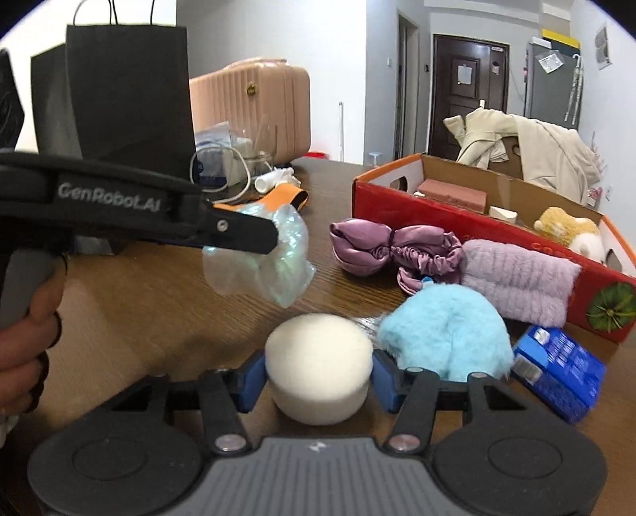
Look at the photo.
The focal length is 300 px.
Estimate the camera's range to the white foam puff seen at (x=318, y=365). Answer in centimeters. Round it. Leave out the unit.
12
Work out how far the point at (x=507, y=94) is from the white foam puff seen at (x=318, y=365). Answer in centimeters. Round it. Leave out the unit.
478
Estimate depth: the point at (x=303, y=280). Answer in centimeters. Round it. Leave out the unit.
17
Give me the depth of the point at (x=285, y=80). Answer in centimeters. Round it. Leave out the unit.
47
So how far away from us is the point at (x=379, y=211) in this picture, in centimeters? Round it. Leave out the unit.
28
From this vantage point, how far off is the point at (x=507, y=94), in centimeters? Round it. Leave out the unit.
292
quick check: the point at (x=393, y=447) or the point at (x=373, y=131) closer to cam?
point at (x=393, y=447)
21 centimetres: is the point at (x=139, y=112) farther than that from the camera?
yes
